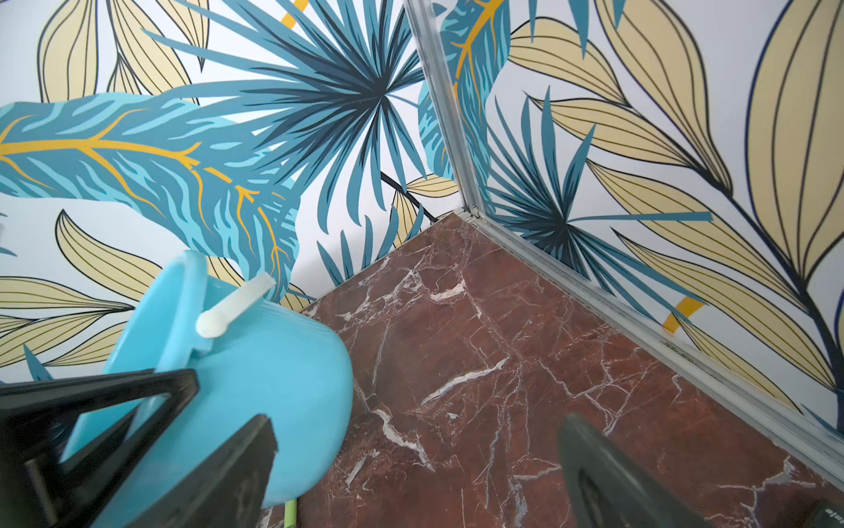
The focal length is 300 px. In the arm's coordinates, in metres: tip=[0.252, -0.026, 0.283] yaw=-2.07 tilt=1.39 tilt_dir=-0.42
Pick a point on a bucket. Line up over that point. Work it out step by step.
Bucket: at (256, 379)
Spot straight below the gripper: below the picture
Offset right in the picture ≈ -0.154 m
Offset up in the picture ≈ 0.081 m
Picture right, in the arm's axes = (cos(yaw), sin(yaw)) = (cos(-2.07), sin(-2.07)) = (-0.479, -0.878)
Picture up, in the arm's axes = (-sin(yaw), cos(yaw)) = (0.878, -0.479)
Move = offset right × picture right + offset up × picture up = -0.154 × (-0.479, -0.878) + 0.081 × (0.878, -0.479) = (0.145, 0.096) m
New position = tip + move = (0.252, -0.026) + (0.145, 0.096) = (0.397, 0.070) m
Length of the move = √(0.145² + 0.096²) = 0.174 m
Lined up to begin with (within 0.02 m)? 0.174 ≥ 0.02, so no
